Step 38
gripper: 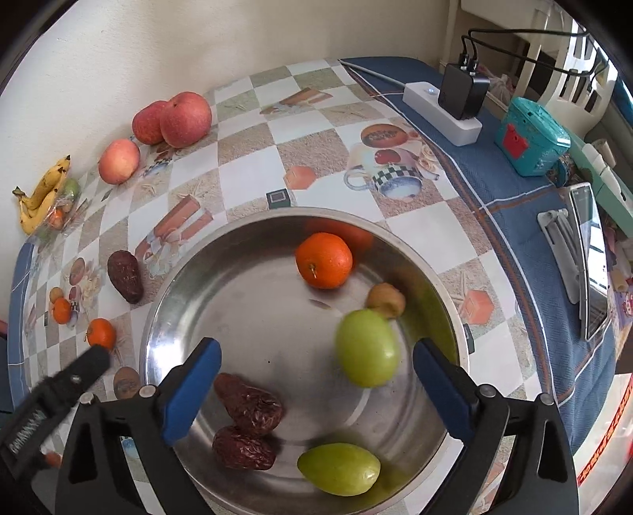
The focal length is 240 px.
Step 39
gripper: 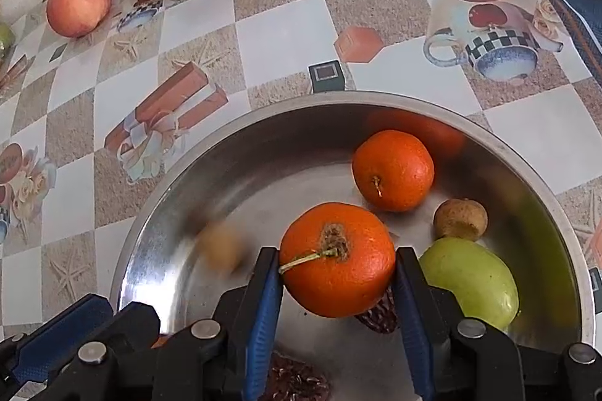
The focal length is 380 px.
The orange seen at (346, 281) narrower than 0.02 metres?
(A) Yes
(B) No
B
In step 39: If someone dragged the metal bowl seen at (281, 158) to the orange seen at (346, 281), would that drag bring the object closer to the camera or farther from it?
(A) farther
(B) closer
B
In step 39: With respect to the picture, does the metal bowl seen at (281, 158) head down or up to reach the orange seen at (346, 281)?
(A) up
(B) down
B
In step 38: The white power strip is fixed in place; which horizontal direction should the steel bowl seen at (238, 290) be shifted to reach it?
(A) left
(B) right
B
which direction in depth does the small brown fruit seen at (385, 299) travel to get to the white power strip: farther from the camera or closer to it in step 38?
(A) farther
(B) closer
A
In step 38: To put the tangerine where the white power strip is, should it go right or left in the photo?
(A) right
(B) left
A
